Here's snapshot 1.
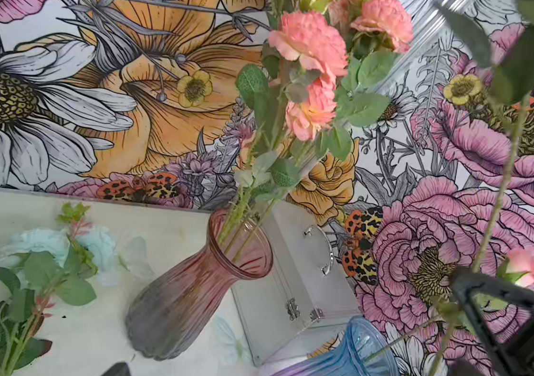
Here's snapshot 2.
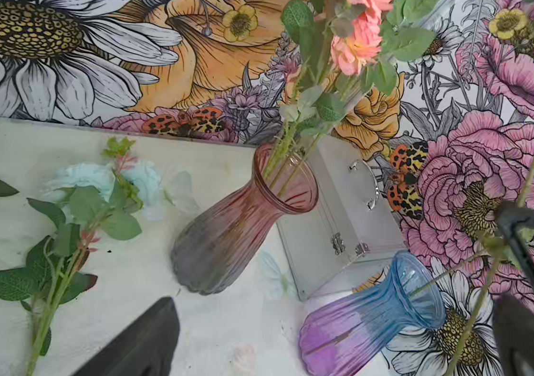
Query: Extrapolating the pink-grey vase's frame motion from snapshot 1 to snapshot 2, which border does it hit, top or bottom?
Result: Top
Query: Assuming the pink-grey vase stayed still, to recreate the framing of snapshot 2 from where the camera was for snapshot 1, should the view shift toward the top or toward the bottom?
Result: Toward the bottom
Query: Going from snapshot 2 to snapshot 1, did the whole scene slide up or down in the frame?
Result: Down
